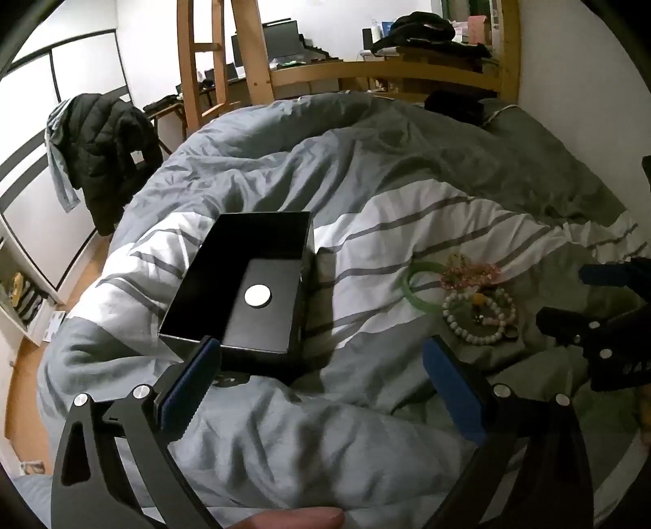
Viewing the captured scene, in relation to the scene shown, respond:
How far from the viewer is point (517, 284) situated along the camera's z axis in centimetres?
23.5

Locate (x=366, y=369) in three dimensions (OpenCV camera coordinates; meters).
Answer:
(0.035, 0.080, 0.192)

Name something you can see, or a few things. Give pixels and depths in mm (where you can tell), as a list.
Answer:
- dark jacket (109, 150)
- open black box (240, 285): 296 mm
- white disc (258, 296): 279 mm

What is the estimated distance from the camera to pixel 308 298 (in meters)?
0.266

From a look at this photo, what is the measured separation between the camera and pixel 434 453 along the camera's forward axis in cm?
12.7

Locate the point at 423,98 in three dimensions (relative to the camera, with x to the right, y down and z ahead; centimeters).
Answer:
(41.6, -71.8, 80.4)

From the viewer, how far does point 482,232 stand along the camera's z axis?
0.271 meters

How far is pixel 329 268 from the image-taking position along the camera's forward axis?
0.295 m

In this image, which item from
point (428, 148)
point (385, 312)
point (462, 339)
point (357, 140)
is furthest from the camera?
point (357, 140)

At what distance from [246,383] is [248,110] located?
24.50 inches

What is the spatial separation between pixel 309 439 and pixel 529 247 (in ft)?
1.044

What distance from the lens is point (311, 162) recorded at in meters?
0.398

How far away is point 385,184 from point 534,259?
22.3 cm

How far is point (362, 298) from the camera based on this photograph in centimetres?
26.2

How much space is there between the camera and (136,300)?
7.57 inches

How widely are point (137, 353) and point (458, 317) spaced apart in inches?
12.32

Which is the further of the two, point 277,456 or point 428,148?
point 428,148

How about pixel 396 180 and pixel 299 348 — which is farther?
pixel 396 180
